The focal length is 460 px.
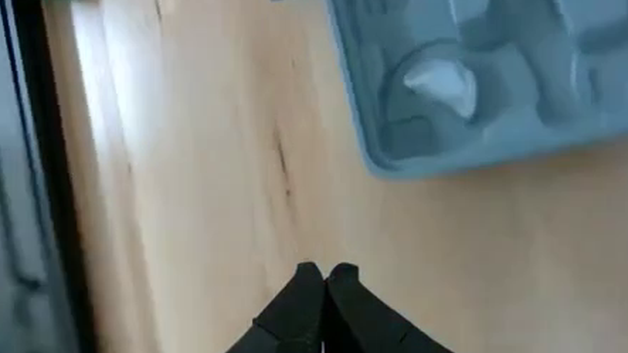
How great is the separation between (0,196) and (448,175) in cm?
35.2

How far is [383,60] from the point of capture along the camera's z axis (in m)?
0.190

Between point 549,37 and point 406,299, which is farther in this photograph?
point 406,299

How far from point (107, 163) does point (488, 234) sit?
0.743ft

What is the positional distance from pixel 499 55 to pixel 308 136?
90 millimetres

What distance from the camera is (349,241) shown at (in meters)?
0.218

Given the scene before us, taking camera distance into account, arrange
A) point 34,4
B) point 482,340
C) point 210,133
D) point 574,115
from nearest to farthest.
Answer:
point 574,115
point 482,340
point 210,133
point 34,4

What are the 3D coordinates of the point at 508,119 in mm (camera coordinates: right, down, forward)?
(70, -20, 173)

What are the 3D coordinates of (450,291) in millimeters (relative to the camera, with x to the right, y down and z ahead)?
(58, 50, 200)

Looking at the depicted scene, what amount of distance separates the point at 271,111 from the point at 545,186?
4.97 inches

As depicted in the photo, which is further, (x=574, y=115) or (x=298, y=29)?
(x=298, y=29)

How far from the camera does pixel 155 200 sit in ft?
0.885

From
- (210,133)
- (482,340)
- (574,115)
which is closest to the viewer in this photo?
(574,115)

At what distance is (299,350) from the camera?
64mm

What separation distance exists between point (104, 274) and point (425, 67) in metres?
0.240

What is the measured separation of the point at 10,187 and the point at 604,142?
0.386 m

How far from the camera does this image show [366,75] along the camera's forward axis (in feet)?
0.636

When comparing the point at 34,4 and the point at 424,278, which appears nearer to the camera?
the point at 424,278

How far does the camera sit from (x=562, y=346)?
7.19 inches

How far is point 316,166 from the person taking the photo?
223 millimetres

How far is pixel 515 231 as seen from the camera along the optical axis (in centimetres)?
18.8

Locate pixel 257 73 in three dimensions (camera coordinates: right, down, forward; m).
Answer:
(-0.029, -0.052, 0.235)

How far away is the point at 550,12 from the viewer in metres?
0.167
